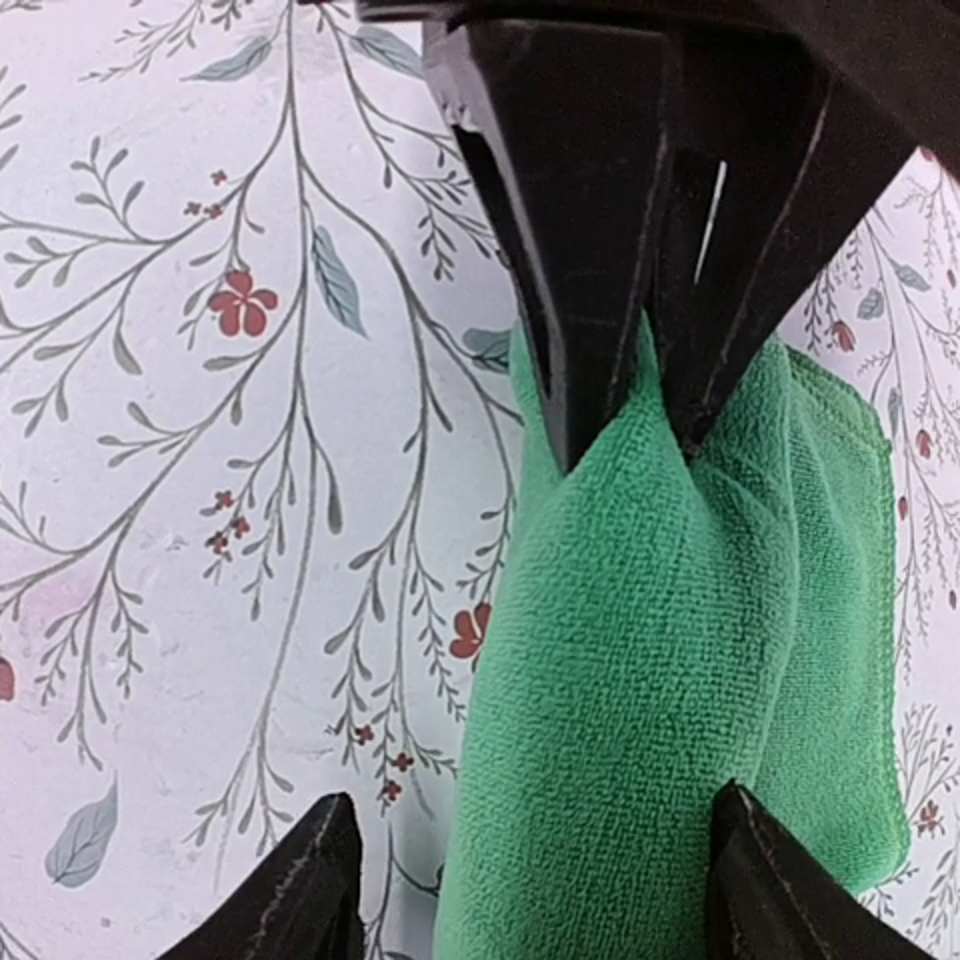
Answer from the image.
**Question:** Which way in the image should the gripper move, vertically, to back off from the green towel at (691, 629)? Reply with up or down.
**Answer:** down

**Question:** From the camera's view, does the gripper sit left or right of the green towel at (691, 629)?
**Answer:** left

